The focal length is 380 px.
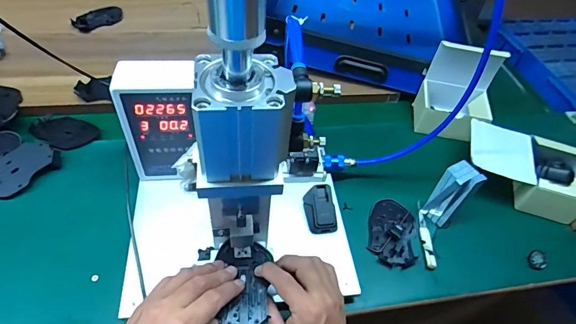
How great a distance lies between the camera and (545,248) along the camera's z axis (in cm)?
59.5

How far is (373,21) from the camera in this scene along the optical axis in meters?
0.982

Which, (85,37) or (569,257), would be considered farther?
(85,37)

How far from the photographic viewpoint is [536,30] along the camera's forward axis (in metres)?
1.184

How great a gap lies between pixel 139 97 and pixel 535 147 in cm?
63.5

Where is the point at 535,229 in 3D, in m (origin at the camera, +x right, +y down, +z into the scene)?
(0.413, 0.112, 0.629)

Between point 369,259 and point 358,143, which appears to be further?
point 358,143

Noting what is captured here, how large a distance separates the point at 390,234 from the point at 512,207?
0.792 ft

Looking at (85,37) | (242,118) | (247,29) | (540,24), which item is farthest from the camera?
(540,24)

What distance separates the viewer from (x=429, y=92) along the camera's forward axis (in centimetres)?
74.3

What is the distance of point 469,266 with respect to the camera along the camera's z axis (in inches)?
22.04

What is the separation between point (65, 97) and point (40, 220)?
26.4cm

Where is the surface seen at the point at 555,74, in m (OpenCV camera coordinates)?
(0.722, -0.237, 1.016)

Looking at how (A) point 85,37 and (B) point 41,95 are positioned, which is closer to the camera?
(B) point 41,95

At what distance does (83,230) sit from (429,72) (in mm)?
658

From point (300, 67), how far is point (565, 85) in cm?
100.9

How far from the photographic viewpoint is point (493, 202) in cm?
65.3

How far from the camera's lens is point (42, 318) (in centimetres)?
47.2

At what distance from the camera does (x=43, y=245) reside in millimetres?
536

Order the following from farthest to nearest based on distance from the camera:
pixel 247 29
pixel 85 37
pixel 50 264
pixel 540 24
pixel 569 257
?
1. pixel 540 24
2. pixel 85 37
3. pixel 569 257
4. pixel 50 264
5. pixel 247 29

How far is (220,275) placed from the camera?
429 mm

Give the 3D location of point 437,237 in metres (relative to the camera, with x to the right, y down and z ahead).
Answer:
(0.233, 0.117, 0.588)

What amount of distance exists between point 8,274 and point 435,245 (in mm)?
605
